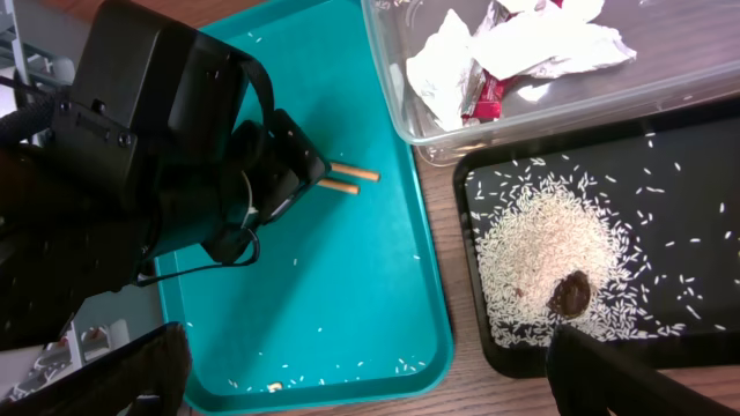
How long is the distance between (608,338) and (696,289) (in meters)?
0.077

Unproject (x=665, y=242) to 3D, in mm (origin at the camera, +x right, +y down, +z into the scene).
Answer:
(244, 29, 304)

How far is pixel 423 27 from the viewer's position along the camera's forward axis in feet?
1.179

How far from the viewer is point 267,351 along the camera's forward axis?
39.4cm

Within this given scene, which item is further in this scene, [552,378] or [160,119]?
[160,119]

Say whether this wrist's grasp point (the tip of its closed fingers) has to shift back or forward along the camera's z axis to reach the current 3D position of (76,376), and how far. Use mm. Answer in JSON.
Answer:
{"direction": "back", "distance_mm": 29}

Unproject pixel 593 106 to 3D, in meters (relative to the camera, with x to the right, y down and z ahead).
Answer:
(0.151, -0.066, 0.247)

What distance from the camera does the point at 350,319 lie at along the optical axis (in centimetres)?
37.2

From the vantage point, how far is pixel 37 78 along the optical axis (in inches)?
14.37

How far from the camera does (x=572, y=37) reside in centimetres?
29.5

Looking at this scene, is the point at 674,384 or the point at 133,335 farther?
the point at 133,335

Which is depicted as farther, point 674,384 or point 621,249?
point 621,249

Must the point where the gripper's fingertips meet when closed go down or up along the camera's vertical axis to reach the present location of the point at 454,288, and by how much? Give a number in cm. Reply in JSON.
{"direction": "down", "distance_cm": 4.1}

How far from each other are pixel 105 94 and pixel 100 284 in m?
0.084

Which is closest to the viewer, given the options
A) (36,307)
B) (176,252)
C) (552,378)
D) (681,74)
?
(552,378)

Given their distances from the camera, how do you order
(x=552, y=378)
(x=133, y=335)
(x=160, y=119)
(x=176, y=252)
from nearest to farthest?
(x=552, y=378)
(x=160, y=119)
(x=133, y=335)
(x=176, y=252)

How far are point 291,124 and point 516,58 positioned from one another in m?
0.187

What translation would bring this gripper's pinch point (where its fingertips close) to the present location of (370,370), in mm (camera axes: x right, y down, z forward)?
(4, 125, 271)

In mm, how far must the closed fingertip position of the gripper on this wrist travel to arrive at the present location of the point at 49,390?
62

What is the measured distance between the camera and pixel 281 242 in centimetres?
39.3

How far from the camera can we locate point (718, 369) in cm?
29.2

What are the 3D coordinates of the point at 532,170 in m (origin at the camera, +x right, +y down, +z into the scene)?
(0.147, -0.032, 0.332)

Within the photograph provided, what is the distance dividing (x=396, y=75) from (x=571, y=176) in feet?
0.577

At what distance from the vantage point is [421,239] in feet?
1.163

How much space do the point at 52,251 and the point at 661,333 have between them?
40.3cm

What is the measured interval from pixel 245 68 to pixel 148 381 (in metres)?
0.152

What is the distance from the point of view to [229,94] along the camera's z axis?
0.188 metres
